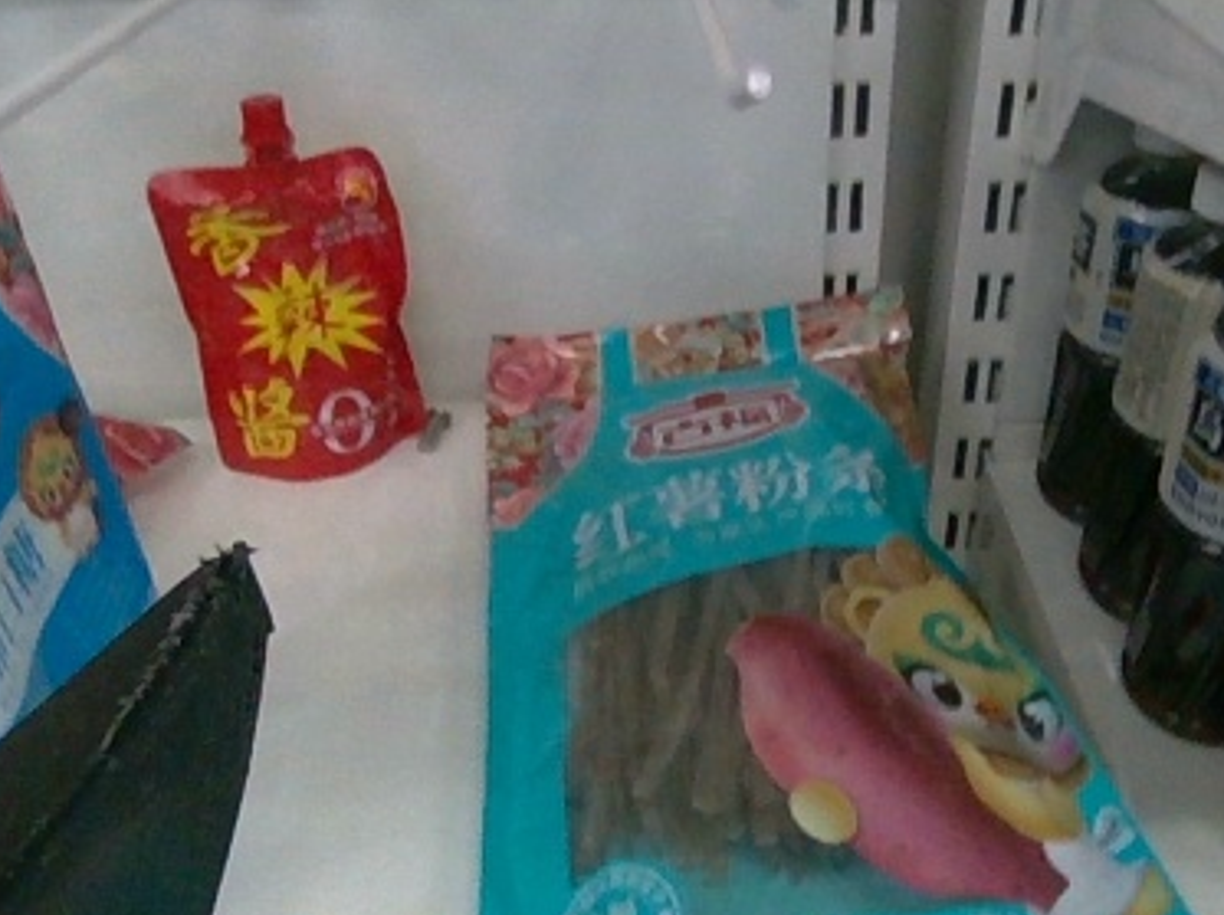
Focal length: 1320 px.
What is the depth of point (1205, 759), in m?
0.515
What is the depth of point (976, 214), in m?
0.630
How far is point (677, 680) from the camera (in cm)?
43.2
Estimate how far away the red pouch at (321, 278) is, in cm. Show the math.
Physical size ≈ 9.4 cm
Endpoints: (188, 316), (406, 255)
Size in pixels = sqrt((406 - 188)^2 + (316 - 255)^2) = 226 px
Distance = focal length * physical size / size in pixels = 1320 * 9.4 / 226 = 54.9 cm
